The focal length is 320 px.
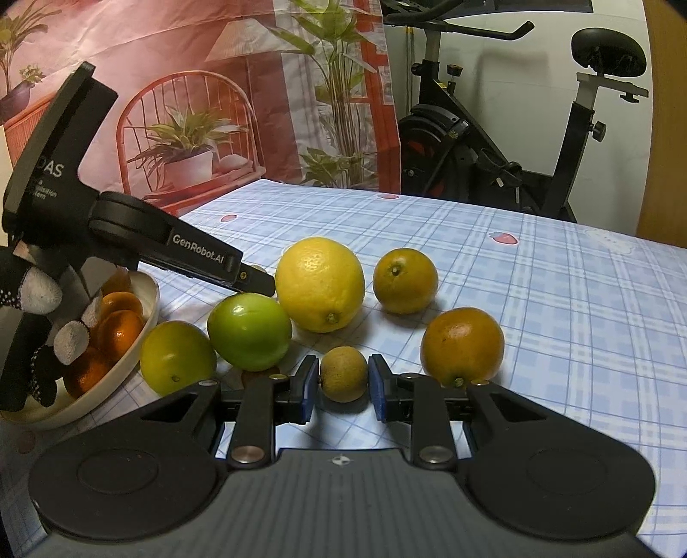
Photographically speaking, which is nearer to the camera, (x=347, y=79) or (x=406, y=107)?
(x=347, y=79)

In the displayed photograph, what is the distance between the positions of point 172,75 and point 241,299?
82.7 cm

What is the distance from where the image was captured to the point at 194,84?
676 mm

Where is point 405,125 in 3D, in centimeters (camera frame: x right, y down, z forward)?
(24.6, -60.6, 110.9)

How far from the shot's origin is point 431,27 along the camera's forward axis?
78.4 centimetres

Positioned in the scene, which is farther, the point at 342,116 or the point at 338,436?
the point at 342,116

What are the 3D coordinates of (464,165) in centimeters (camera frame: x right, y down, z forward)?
(42.3, -40.7, 99.2)

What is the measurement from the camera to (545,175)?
756mm

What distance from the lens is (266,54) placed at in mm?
731

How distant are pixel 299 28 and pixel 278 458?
3.452 ft

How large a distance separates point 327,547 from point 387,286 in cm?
16.5

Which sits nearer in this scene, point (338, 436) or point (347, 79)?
point (338, 436)

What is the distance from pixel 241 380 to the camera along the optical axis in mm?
179

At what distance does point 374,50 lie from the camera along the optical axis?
869 mm

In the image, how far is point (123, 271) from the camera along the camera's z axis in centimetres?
24.5

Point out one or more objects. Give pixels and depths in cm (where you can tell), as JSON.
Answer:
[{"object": "cream bowl", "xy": [146, 309]}, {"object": "lemon", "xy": [320, 283], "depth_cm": 17.7}]

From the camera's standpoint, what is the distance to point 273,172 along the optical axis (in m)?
0.921

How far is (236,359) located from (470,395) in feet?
0.410
